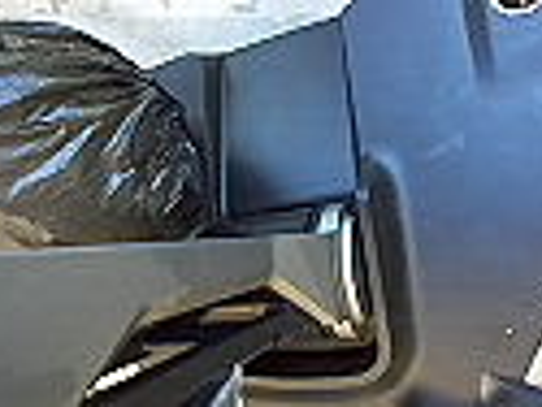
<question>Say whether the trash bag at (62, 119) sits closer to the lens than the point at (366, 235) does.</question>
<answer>Yes</answer>
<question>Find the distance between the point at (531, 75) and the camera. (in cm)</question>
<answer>34.9 centimetres.</answer>
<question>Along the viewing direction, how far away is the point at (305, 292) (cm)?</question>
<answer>Looks like 29.3 centimetres.</answer>
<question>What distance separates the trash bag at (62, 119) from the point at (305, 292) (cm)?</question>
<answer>It comes to 22.5 centimetres.</answer>
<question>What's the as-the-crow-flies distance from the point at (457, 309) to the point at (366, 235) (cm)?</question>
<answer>I'd say 10.7 centimetres.</answer>
